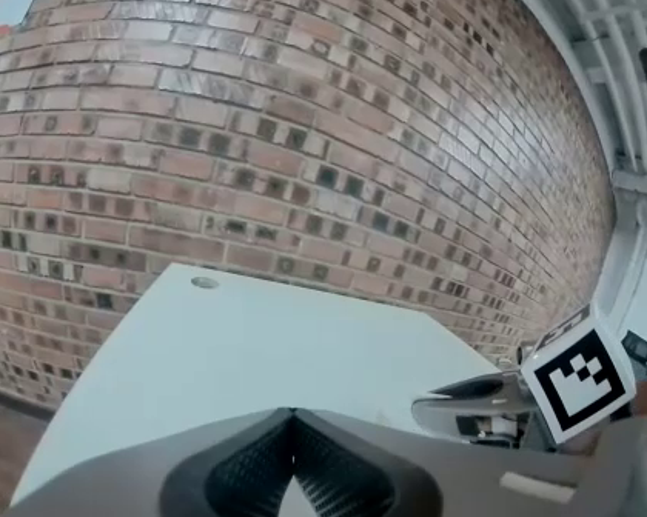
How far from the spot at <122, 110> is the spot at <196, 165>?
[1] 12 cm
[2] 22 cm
2
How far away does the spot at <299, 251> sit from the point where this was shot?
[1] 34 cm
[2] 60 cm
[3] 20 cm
2
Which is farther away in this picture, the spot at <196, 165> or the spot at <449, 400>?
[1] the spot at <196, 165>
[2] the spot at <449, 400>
1
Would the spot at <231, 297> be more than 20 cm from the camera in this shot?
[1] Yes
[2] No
1
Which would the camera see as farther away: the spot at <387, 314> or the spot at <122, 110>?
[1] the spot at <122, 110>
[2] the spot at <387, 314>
2
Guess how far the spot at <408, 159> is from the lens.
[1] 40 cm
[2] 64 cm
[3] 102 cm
2
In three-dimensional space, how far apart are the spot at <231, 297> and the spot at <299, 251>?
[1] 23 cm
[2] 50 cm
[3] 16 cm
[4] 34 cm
1
